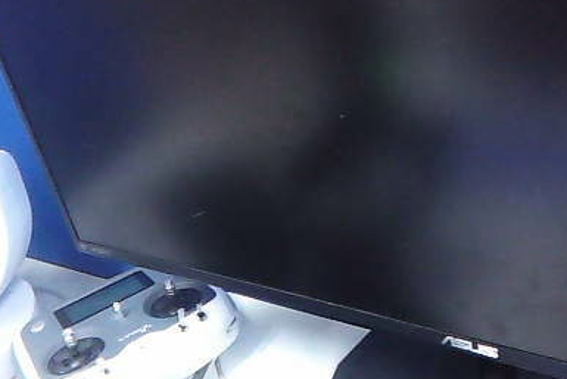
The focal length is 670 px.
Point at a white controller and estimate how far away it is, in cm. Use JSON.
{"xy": [100, 356], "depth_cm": 52.8}
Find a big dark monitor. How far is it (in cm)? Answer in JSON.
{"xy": [379, 64], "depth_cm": 28.8}
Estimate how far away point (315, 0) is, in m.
0.289
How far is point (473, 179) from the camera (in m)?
0.293
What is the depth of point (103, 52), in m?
0.382
